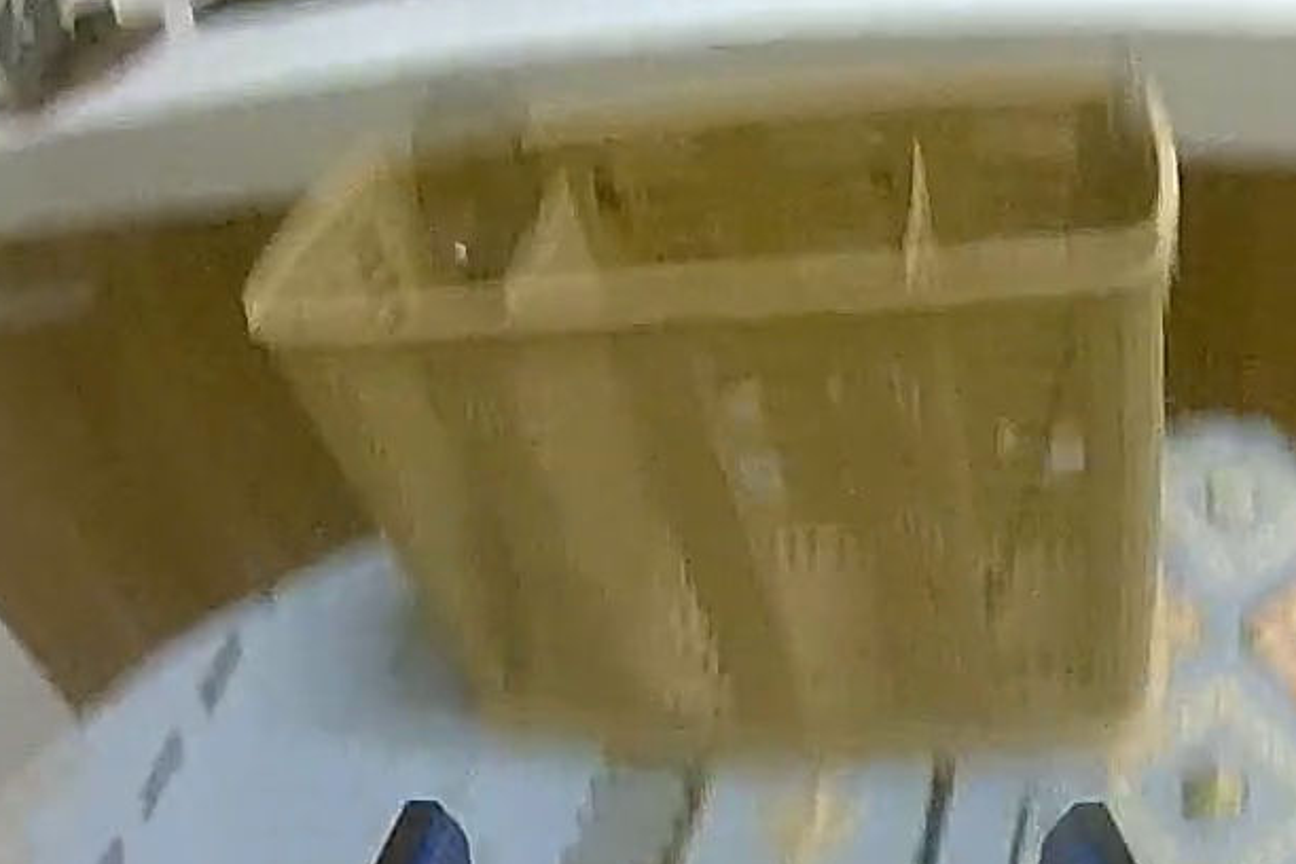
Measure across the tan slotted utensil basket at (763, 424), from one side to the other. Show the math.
Actual size ≈ 15.5 cm
Edges: (706, 101), (733, 747)
Apparent size = sqrt((733 - 706)^2 + (747 - 101)^2) = 647 px
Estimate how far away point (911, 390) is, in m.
0.23
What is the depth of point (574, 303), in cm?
23.1
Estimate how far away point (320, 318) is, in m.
0.25
